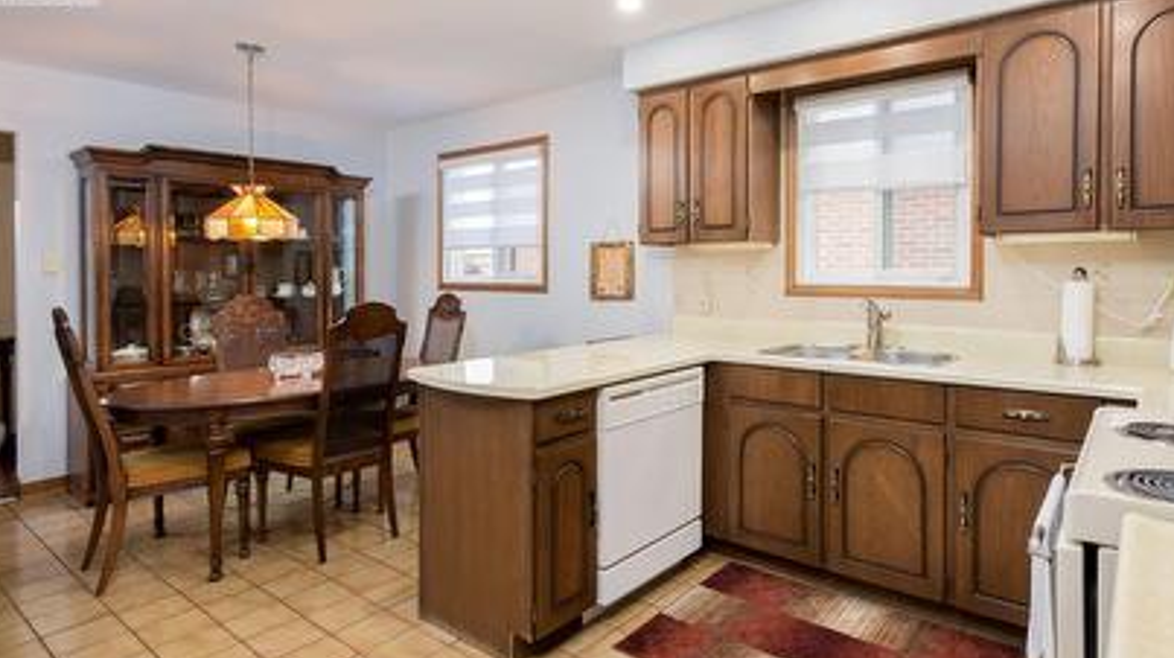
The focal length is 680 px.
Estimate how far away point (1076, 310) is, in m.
2.480
